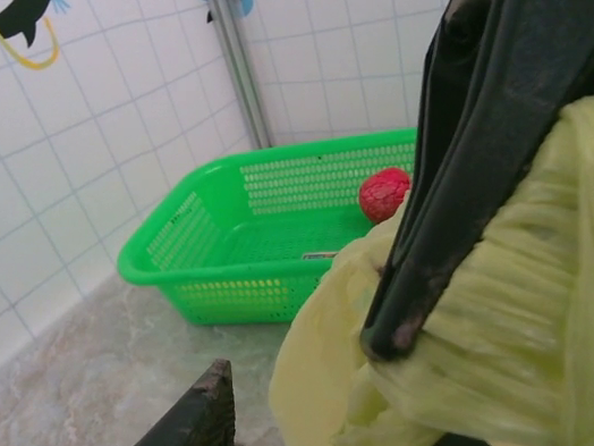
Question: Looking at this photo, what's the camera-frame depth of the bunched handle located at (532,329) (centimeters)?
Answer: 5.1 cm.

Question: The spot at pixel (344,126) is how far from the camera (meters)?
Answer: 0.810 m.

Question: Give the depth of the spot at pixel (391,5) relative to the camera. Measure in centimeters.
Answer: 65.6 cm.

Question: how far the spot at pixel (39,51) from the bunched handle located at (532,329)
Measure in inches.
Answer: 25.3 in.

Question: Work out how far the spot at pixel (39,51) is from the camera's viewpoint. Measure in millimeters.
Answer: 546 mm.

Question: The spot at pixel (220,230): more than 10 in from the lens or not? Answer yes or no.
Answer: Yes.

